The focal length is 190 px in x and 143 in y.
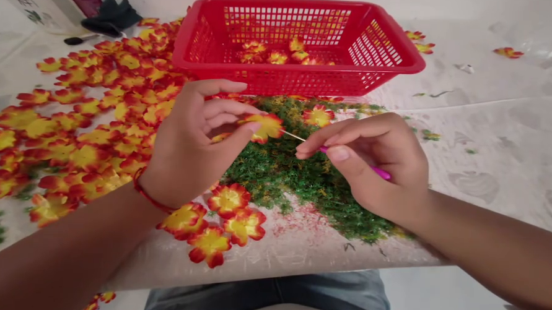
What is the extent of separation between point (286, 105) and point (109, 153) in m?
0.275

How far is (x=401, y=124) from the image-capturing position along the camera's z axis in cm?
14.4

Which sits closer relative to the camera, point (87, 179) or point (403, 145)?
point (403, 145)

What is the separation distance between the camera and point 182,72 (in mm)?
291

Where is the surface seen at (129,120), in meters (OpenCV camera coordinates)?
(-0.224, -0.070, 0.272)

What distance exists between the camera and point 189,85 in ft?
0.495

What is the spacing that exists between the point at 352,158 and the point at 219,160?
113 millimetres

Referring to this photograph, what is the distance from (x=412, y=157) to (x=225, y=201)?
0.657 feet

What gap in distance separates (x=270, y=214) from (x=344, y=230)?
0.093 meters

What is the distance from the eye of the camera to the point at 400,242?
0.260m

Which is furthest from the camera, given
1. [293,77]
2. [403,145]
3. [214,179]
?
[293,77]

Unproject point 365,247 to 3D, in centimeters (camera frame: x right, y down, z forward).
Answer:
(10.3, 14.3, 25.1)

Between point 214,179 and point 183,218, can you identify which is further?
point 183,218

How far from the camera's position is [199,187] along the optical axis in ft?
0.576

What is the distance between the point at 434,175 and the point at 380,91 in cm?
21.3

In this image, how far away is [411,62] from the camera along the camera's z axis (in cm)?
27.4

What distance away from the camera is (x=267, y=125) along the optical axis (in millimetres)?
211

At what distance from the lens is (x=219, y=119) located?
8.17 inches

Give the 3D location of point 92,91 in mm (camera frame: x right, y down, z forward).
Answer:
(-324, -150, 303)

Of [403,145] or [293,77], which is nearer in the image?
[403,145]

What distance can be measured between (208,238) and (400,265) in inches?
8.83

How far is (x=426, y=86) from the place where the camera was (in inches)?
15.59

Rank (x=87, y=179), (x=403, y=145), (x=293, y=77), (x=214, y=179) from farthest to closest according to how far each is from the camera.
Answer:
(x=293, y=77), (x=87, y=179), (x=214, y=179), (x=403, y=145)
